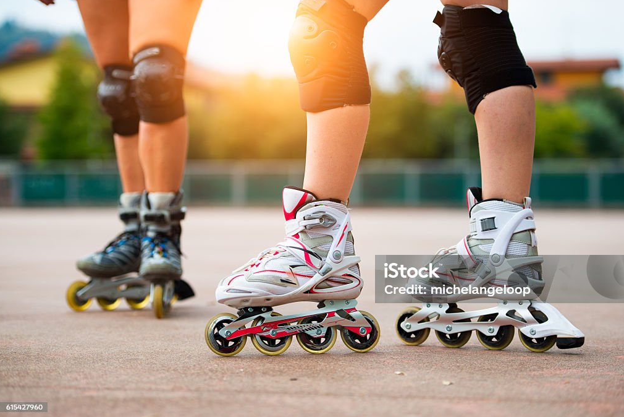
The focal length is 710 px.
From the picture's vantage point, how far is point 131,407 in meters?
1.29

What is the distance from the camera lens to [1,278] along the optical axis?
13.6ft

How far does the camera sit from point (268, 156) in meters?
38.8

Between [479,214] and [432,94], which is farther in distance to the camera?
[432,94]

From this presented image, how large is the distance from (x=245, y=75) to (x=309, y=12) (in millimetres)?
37507

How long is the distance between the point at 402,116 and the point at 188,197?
655 inches

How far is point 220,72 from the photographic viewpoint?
58.5m

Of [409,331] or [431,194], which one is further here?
[431,194]

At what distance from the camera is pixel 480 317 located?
197 centimetres

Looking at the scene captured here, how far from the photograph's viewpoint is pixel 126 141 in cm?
318

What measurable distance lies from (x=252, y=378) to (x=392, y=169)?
25.1 m

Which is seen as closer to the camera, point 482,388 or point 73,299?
point 482,388

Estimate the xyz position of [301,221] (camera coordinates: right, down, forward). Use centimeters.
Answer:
(-3, 3, 190)

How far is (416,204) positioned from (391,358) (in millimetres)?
24779

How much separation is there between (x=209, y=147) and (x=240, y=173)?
13758 millimetres

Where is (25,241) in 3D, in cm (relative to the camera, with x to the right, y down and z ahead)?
(-324, 37, 802)

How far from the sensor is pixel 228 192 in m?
27.4

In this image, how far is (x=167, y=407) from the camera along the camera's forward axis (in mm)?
1290

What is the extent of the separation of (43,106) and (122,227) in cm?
2990

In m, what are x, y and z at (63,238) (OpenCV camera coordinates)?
(-3.05, 0.37, 8.75)

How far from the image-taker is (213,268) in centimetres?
495

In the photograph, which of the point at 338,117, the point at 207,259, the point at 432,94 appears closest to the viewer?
the point at 338,117

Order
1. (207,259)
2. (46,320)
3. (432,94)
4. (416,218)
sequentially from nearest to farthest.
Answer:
(46,320)
(207,259)
(416,218)
(432,94)
